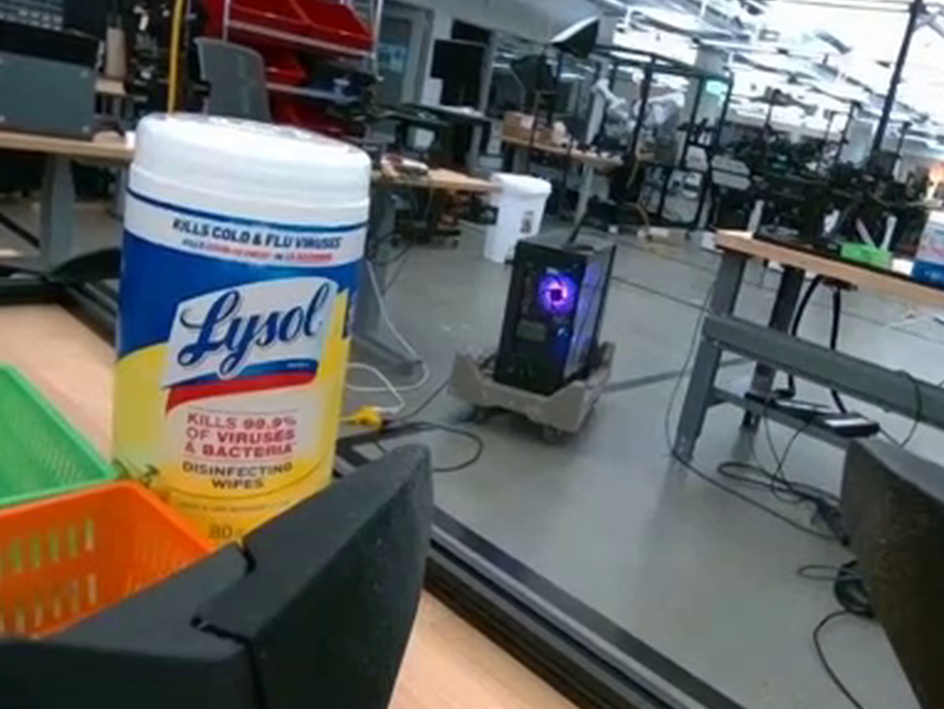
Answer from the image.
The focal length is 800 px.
Please tell me the depth of the orange bin at pixel (13, 569) as seen from the camera. Answer in cm.
31.6
I'm trying to aim at the orange bin at pixel (13, 569) — tell me the sideways and up/down shift. Answer in cm. Use signs: + is right and down.
[-22.8, 14.3]
